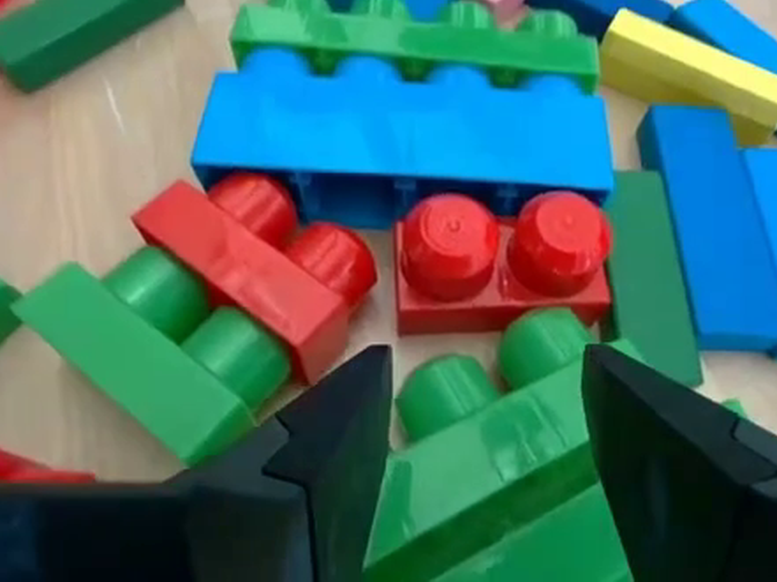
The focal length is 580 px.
lateral gap from the fingertips to the green studded brick at pixel (541, 50) ... Right: 0.026 metres
the red block at pixel (487, 267) distance (gripper tips) ... 0.051 metres
three-part end effector move to the green block at pixel (60, 32) ... Left: 0.150 metres, up: 0.064 metres, forward: 0.132 metres
depth reading for the green studded brick at pixel (541, 50) ... 0.197 metres
